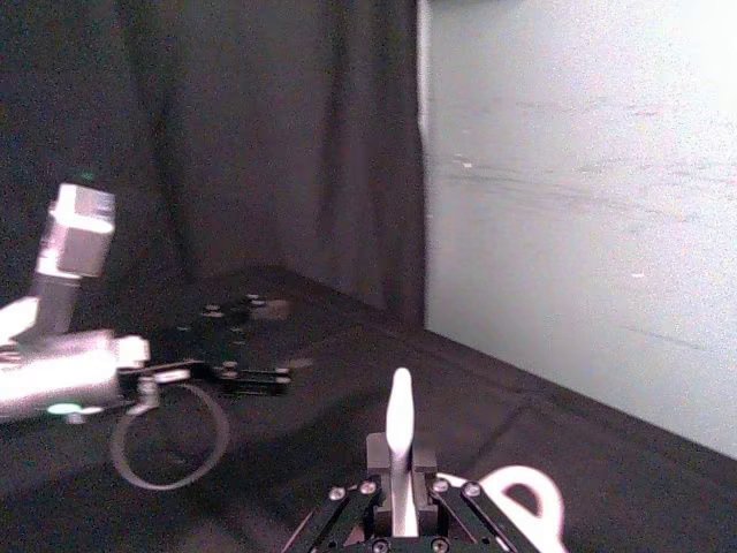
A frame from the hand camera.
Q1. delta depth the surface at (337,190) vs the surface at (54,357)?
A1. 61.0 centimetres

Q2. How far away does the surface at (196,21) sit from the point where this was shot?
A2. 70.8 centimetres

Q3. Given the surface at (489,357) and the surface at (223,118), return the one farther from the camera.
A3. The surface at (223,118)

